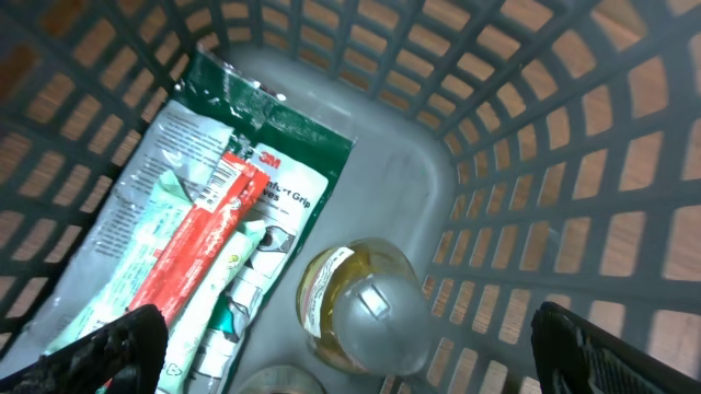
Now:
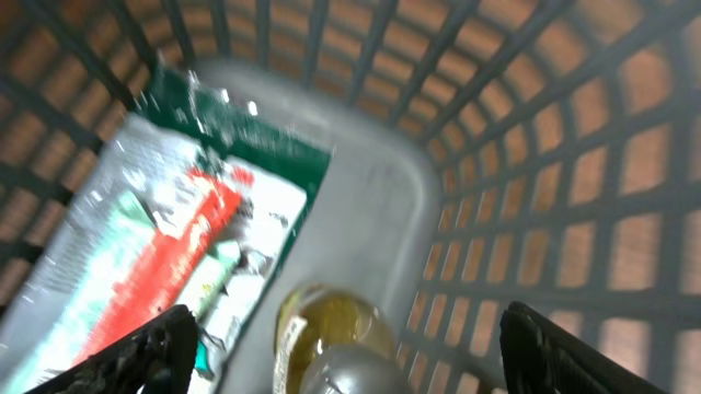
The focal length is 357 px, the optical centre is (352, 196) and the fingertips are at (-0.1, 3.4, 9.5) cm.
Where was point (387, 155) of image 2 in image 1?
[405, 146]
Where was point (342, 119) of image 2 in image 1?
[364, 111]
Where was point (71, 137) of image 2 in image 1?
[121, 118]
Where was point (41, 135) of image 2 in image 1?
[95, 115]
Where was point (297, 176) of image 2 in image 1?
[320, 162]
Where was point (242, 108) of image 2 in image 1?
[271, 95]
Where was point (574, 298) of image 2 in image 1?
[568, 283]
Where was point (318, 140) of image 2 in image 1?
[341, 129]
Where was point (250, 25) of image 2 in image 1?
[283, 18]
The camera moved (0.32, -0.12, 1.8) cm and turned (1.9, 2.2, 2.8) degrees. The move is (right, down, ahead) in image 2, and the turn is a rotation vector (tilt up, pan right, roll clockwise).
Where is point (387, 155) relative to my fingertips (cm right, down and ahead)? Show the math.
Match in image 1: (405, 146)
Lens distortion: small
Without the rotation = (405, 146) rotated by (-1.9, -2.2, -2.8) degrees = (389, 156)
Parallax in x = 389 - 387 = 2 px, too small to triangulate
Depth by eye ≈ 28.5 cm
Right of the camera = (x - centre x) · depth / focal length = (387 - 352) · 28.5 / 357 = 2.8 cm
Down from the camera = (y - centre y) · depth / focal length = (155 - 196) · 28.5 / 357 = -3.3 cm
Offset = (right, down, depth) - fingertips = (2.8, -3.3, 28.5) - (-0.1, 3.4, 9.5) = (2.9, -6.7, 19.0) cm
If I closed now, would that point be between the fingertips? no
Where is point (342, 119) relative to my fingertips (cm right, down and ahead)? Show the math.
Match in image 1: (364, 111)
Lens distortion: small
Without the rotation = (364, 111) rotated by (-1.9, -2.2, -2.8) degrees = (346, 123)
Parallax in x = 346 - 342 = 4 px, too small to triangulate
Depth by eye ≈ 28.0 cm
Right of the camera = (x - centre x) · depth / focal length = (342 - 352) · 28.0 / 357 = -0.8 cm
Down from the camera = (y - centre y) · depth / focal length = (119 - 196) · 28.0 / 357 = -6.0 cm
Offset = (right, down, depth) - fingertips = (-0.8, -6.0, 28.0) - (-0.1, 3.4, 9.5) = (-0.7, -9.4, 18.5) cm
If I closed now, would that point be between the fingertips? no
